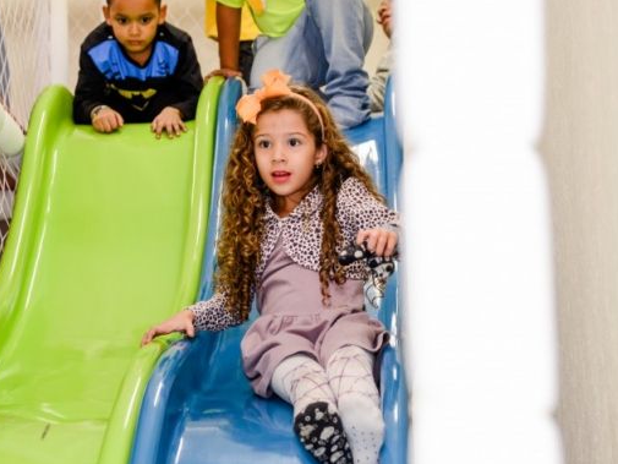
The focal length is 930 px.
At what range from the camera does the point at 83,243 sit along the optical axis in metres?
1.60

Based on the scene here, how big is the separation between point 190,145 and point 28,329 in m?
0.45

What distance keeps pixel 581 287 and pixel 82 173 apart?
1.39 meters

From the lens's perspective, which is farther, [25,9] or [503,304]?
[25,9]

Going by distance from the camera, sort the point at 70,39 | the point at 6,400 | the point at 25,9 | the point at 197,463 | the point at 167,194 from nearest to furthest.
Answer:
the point at 197,463 → the point at 6,400 → the point at 167,194 → the point at 25,9 → the point at 70,39

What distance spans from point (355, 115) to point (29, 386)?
75cm

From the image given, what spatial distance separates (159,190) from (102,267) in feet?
0.59

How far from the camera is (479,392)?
296 millimetres

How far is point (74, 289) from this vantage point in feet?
5.05

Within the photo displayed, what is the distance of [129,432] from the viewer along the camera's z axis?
1.05 m

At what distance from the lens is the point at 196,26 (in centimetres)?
327

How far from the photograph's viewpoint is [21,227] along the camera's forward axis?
1.58 m

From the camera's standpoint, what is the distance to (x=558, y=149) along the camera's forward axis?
413 millimetres

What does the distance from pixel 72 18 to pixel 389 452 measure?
2.58 metres

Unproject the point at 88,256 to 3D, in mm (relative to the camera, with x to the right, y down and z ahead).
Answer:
(-376, 42, 1583)

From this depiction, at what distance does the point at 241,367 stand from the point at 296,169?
298 mm

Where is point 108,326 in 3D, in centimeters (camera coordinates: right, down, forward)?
(-32, 15, 149)

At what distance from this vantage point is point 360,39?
5.94 ft

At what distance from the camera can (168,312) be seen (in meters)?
1.49

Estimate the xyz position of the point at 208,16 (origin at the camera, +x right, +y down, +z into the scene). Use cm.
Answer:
(-26, -55, 238)

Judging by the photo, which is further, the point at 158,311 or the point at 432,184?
the point at 158,311

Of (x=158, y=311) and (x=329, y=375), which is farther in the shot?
(x=158, y=311)

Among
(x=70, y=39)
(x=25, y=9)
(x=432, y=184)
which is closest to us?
(x=432, y=184)
